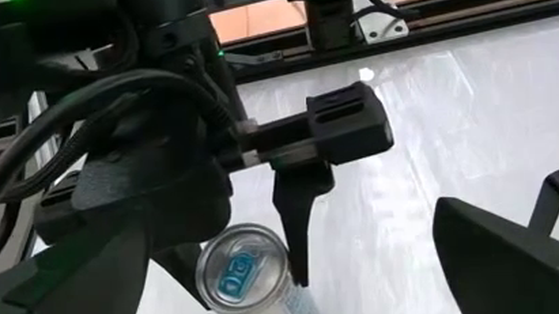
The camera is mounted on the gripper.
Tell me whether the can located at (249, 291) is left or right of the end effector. left
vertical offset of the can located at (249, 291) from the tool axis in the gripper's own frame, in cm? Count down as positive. 9.3
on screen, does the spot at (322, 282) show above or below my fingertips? below
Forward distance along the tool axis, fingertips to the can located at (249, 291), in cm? 9.4
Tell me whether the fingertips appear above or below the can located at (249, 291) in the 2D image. above
